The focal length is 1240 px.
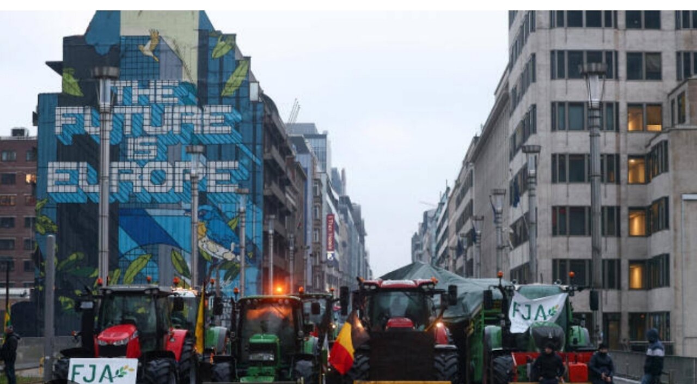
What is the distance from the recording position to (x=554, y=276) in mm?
77188

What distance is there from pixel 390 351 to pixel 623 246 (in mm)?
57785

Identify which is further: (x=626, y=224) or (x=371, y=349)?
(x=626, y=224)

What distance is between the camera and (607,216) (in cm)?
7825

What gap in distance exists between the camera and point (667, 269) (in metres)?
72.1

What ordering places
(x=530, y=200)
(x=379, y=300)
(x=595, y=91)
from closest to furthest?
(x=379, y=300) → (x=595, y=91) → (x=530, y=200)

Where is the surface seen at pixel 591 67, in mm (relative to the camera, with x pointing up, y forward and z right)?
(3510, 35000, 6828)

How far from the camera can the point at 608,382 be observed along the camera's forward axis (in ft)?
76.1

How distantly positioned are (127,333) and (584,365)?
9.09 m

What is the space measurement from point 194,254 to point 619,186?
1259 inches

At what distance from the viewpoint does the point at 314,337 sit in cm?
3005

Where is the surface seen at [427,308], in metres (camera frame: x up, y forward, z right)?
(-2.50, 26.84, 1.70)

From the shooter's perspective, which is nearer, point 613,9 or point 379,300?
point 379,300

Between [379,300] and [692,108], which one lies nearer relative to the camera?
[379,300]

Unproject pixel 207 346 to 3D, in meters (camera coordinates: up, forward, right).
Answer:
(-4.02, 32.44, -3.67)

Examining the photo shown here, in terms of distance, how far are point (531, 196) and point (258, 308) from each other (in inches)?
1040

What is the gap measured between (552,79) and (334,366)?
58261 mm

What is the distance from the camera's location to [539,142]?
79188 mm

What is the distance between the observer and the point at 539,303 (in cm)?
2669

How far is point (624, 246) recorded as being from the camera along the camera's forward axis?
77.9 metres

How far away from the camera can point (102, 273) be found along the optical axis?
35.2 meters

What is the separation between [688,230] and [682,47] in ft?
45.9

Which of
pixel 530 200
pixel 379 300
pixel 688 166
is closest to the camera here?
pixel 379 300
